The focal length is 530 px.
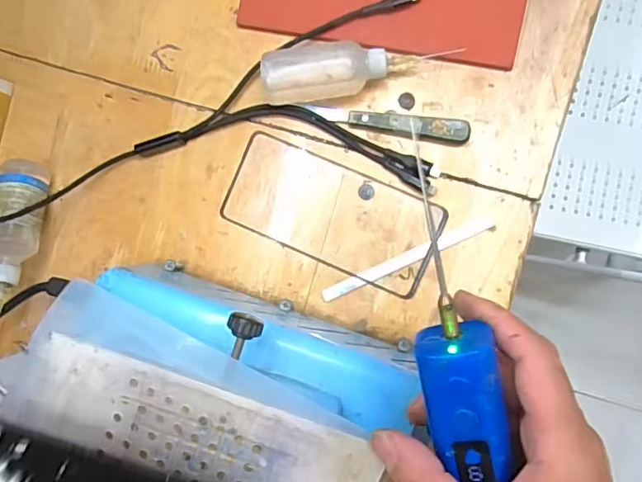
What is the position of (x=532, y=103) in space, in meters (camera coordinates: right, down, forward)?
(0.147, -0.096, 0.370)

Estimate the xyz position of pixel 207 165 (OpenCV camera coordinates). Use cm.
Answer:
(-8.6, -5.7, 40.1)

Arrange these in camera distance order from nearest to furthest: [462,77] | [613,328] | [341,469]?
[341,469] < [462,77] < [613,328]

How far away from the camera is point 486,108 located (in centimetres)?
37.5

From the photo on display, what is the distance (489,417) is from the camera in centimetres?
23.1

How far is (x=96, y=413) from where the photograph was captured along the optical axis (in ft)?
0.882

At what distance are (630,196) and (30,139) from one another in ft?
2.086

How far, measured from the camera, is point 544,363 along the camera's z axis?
0.750 ft

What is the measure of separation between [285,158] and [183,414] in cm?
19.9

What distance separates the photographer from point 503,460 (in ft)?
0.780

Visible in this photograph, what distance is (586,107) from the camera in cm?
63.8

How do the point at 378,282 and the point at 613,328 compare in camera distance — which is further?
the point at 613,328

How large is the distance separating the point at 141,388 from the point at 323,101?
231 mm

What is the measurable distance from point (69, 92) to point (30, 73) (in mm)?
37

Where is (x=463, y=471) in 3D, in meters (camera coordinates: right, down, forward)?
(0.064, 0.104, 0.240)

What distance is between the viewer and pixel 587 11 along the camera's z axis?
36.5 centimetres

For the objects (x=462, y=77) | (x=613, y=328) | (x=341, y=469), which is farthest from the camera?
(x=613, y=328)

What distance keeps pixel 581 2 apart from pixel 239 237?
290mm

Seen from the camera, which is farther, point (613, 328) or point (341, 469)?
point (613, 328)

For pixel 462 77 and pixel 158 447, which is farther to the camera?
pixel 462 77

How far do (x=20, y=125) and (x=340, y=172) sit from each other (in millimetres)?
250

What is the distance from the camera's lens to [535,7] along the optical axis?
1.207ft

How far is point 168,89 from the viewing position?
40.1 cm
